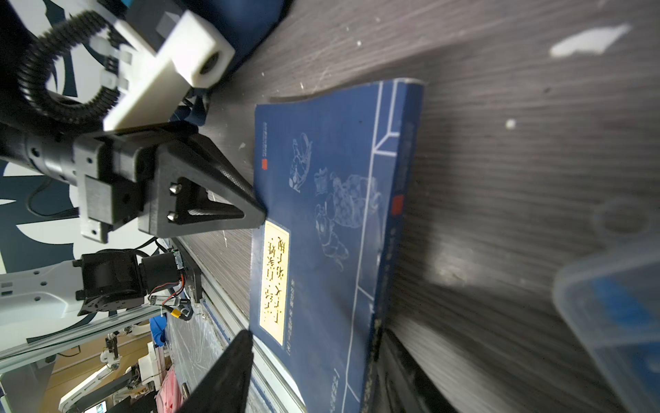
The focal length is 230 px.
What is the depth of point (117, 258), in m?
0.377
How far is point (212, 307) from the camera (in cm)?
35.5
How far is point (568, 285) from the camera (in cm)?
6.7
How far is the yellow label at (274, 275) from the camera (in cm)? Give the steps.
Physical span ≈ 7.6 cm
Opposite edges: (271, 335), (277, 226)
Span in pixels = √((277 − 271)² + (335 − 226)²) = 109 px
Depth = focal length × physical span / span in pixels = 230 × 7.6 / 109 = 16.0 cm
